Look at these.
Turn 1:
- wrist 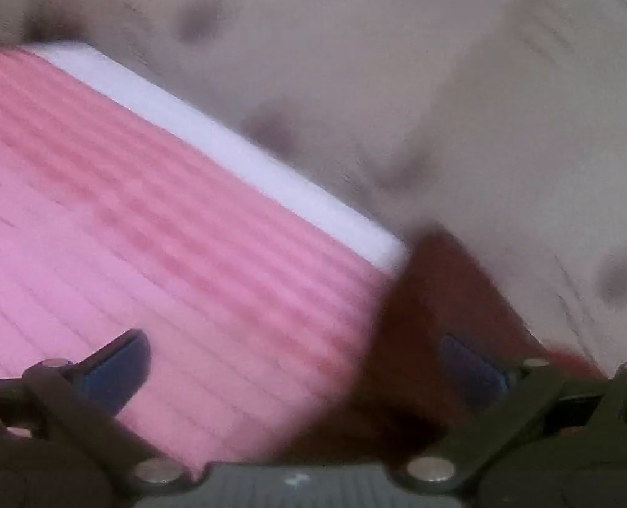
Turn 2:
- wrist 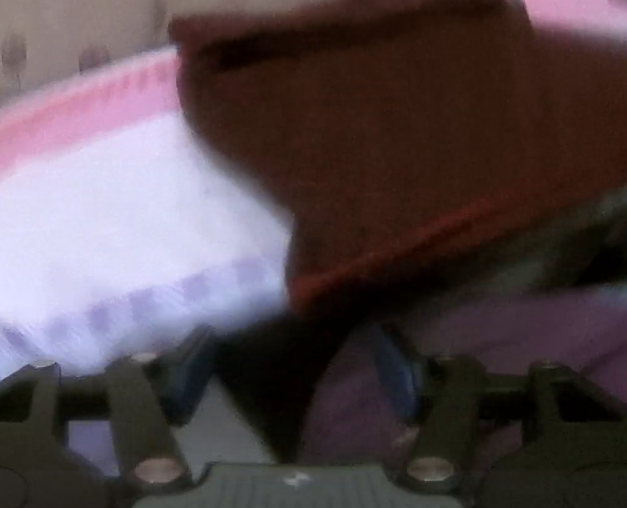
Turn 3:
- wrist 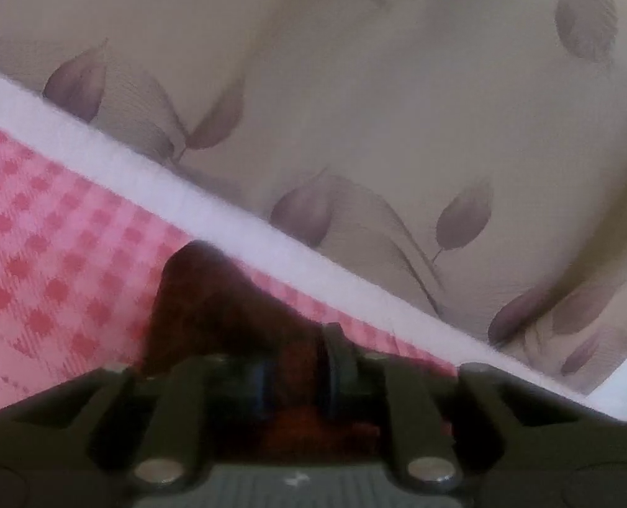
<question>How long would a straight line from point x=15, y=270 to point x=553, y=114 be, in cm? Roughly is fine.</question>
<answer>Approx. 44 cm</answer>
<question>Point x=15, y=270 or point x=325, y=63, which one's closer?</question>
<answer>Point x=15, y=270</answer>
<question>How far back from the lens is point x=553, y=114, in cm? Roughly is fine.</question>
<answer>Approx. 38 cm</answer>
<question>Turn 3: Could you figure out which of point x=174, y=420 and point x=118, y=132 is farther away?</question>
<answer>Point x=118, y=132</answer>
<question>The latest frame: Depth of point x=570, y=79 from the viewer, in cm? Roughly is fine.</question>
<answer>Approx. 36 cm</answer>
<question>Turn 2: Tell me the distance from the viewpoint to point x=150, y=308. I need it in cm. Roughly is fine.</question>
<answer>Approx. 20 cm</answer>
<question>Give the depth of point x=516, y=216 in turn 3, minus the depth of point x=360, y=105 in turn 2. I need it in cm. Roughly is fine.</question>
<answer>12 cm</answer>
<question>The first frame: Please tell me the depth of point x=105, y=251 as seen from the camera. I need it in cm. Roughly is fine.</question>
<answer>Approx. 24 cm</answer>
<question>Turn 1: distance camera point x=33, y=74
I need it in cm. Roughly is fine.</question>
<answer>Approx. 35 cm</answer>
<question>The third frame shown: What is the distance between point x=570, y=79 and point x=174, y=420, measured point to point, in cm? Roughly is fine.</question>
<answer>Approx. 43 cm</answer>
